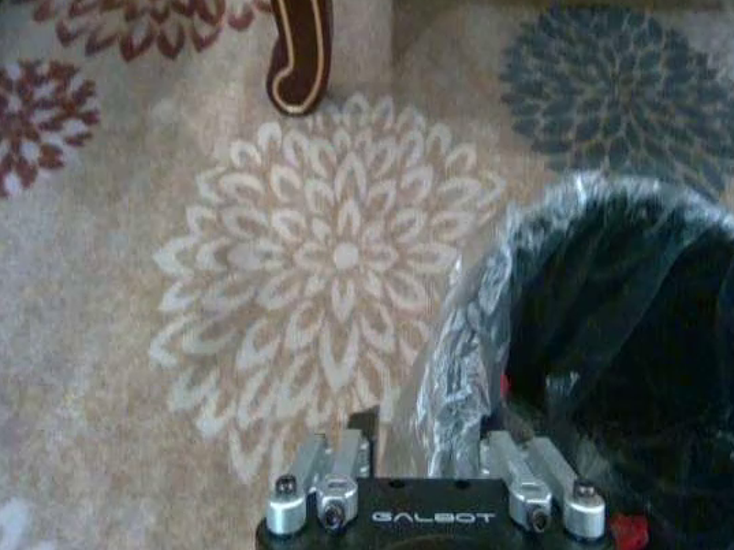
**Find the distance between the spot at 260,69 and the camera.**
69.2 cm

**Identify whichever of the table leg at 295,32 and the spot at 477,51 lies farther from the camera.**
the spot at 477,51

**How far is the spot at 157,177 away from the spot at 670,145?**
71.1 cm

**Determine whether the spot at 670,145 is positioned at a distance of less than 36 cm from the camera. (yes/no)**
no

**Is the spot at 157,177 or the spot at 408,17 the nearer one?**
the spot at 157,177

